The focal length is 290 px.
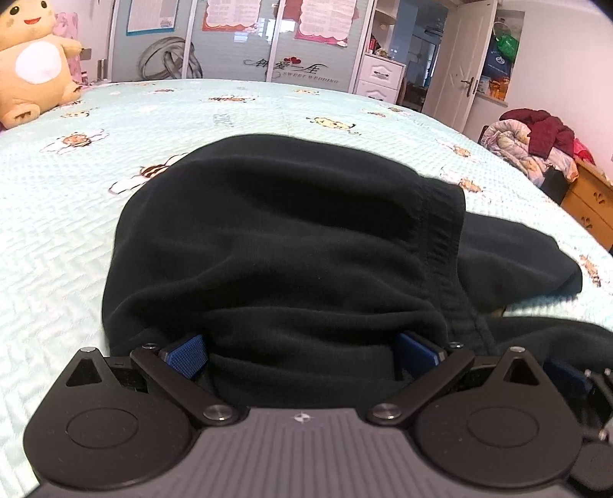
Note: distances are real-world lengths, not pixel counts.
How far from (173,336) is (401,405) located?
104 millimetres

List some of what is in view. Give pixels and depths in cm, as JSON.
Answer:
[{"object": "bed", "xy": [268, 111], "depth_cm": 62.7}]

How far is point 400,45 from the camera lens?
3.147 metres

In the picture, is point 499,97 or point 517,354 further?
point 499,97

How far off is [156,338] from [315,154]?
0.488ft

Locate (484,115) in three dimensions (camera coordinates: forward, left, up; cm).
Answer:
(193.7, -165.5, 131.2)

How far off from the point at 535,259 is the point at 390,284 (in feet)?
0.799

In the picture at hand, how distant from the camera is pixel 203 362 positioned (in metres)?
0.112

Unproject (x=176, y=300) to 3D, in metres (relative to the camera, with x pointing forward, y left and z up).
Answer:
(0.119, 0.056, -0.018)

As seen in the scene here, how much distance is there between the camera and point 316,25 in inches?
62.73

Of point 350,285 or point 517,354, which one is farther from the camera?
point 350,285

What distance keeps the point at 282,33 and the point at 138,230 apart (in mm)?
2226

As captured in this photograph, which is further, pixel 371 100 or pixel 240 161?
pixel 371 100

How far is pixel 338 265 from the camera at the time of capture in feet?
0.469

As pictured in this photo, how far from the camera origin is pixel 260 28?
1.569 meters

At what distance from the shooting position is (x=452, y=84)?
2147mm

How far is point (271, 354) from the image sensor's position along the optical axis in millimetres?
114

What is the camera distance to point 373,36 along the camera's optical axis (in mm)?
1753
